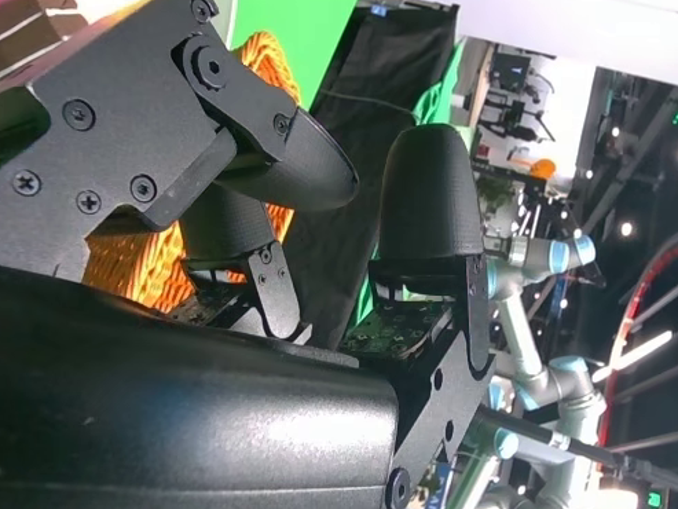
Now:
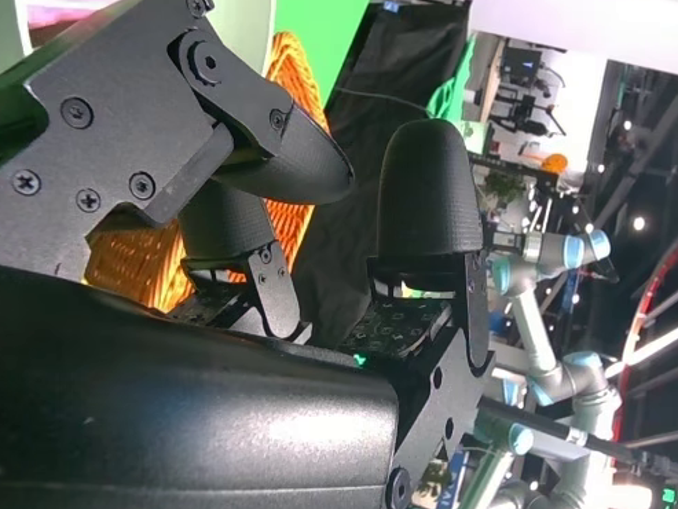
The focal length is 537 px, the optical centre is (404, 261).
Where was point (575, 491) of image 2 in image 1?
[560, 496]
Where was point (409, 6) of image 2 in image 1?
[396, 10]
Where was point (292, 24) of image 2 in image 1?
[270, 23]
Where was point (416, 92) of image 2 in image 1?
[403, 96]
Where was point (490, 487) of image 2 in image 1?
[475, 492]
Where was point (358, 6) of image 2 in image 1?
[344, 9]
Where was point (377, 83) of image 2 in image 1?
[364, 86]
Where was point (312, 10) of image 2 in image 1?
[296, 12]
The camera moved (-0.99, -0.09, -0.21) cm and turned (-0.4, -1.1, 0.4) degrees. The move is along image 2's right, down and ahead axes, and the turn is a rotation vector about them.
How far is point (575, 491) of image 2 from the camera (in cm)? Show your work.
In image 1: (560, 496)
Lens distortion: small
With the camera's turn undone = (560, 496) rotated by (0.4, 1.1, -0.4) degrees = (572, 492)
Disparity in x = 572 − 575 = -3 px, too small to triangulate
Estimated depth ≈ 166.5 cm
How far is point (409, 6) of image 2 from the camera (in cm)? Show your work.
In image 1: (396, 10)
Lens distortion: small
With the camera's turn undone = (396, 10) rotated by (0.4, 1.1, -0.4) degrees = (405, 5)
Disparity in x = 405 − 409 = -4 px, too small to triangulate
Estimated depth ≈ 147.6 cm
